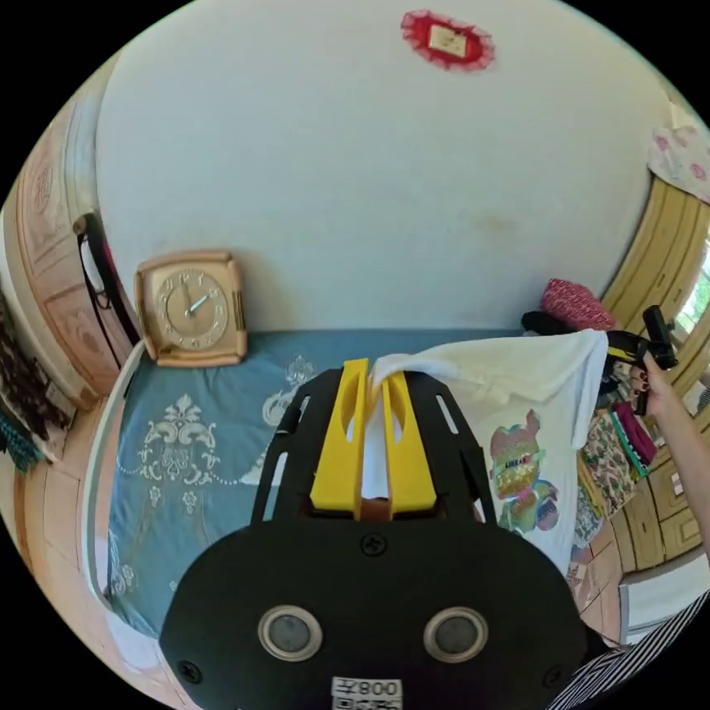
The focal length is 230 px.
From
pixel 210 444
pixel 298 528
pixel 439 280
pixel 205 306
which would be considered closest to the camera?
pixel 298 528

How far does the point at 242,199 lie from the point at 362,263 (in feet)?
1.385

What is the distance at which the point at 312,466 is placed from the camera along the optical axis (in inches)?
2.73

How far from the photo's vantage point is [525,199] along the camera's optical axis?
600mm

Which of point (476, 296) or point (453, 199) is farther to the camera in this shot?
point (476, 296)

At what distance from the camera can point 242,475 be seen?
1.576ft

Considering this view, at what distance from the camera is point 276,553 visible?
4.2 centimetres

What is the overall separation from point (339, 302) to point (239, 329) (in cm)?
34.9

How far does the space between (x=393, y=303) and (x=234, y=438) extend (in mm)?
696

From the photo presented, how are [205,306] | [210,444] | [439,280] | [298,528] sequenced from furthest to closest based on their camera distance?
[439,280] > [205,306] > [210,444] > [298,528]

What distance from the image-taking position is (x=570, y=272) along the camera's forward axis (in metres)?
0.824

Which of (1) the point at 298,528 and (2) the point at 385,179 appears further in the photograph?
(2) the point at 385,179

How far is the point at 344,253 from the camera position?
698 millimetres

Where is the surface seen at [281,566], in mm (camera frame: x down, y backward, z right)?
(49, -39, -19)

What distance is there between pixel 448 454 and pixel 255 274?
77.0cm

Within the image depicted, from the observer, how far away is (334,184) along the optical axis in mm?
550

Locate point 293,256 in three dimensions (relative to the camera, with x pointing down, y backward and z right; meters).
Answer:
(-0.308, -0.675, -0.193)

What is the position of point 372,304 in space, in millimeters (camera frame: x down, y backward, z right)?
(-187, -842, 63)

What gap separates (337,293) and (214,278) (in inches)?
16.00

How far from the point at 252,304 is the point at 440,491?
0.824 metres

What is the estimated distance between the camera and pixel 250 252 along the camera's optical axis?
0.639 meters

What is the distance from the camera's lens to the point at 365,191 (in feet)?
1.891
